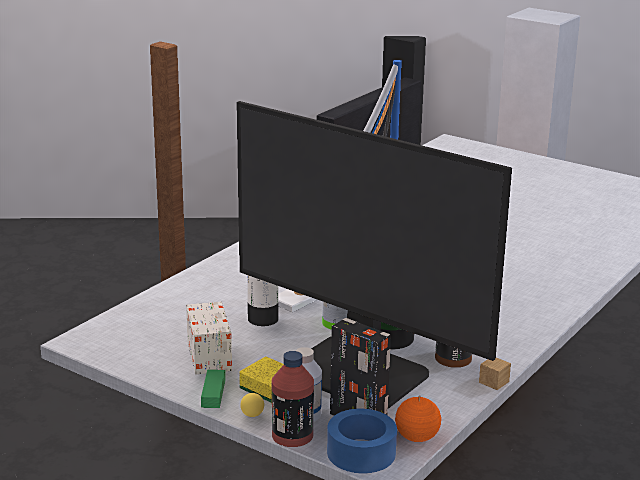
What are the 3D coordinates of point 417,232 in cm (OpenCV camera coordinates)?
(15.7, -1.2, 184.7)

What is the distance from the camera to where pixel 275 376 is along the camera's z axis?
1.81 m

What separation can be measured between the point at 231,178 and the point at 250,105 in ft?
8.40

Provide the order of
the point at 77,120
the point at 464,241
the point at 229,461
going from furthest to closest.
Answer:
the point at 77,120 → the point at 229,461 → the point at 464,241

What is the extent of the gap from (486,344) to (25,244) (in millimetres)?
2857

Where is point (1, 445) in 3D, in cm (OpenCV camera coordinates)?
(-86.9, 56.1, 312.2)

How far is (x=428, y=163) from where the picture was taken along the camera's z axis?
5.873ft

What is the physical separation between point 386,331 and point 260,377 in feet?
0.91

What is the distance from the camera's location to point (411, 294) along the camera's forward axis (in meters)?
1.90

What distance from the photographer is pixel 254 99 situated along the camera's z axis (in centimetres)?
439.8

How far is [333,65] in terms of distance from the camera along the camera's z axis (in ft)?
14.29

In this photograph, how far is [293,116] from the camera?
192.6 cm

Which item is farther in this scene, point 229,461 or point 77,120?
point 77,120

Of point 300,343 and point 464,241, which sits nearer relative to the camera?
point 464,241

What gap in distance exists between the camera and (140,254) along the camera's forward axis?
13.986 ft

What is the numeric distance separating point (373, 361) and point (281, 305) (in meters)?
0.48

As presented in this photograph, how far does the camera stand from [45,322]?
3768 millimetres
